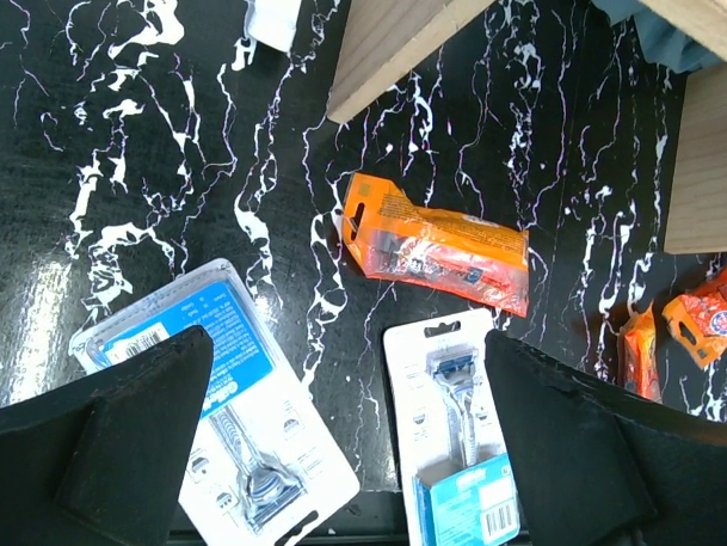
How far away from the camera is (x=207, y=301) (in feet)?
0.929

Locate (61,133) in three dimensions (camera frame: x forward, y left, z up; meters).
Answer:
(0.269, 0.177, 0.082)

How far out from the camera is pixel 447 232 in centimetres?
34.3

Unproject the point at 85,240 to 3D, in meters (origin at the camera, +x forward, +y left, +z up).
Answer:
(0.273, 0.166, 0.019)

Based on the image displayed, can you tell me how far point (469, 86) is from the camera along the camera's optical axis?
0.391 m

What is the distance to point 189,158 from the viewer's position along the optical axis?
0.298m

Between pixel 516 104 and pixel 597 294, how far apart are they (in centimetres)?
19.5

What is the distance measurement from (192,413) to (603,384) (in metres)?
0.105

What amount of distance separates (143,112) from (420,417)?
11.34 inches

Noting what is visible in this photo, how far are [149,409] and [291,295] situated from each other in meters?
0.223

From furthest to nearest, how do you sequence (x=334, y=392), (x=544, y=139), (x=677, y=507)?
(x=544, y=139) > (x=334, y=392) > (x=677, y=507)

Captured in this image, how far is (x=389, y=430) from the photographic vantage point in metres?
0.353

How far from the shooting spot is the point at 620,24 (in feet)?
1.537

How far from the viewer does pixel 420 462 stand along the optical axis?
1.175 feet

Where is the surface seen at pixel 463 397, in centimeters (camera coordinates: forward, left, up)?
(36.1, -7.8, -9.6)

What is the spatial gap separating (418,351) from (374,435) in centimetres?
7.1

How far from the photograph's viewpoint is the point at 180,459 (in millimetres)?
120

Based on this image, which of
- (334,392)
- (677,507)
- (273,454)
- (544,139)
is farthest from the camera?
(544,139)

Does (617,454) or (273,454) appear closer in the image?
(617,454)

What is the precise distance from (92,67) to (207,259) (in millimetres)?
133

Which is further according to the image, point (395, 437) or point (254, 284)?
point (395, 437)

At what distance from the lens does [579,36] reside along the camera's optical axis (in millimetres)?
445

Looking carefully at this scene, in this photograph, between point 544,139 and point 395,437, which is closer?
point 395,437
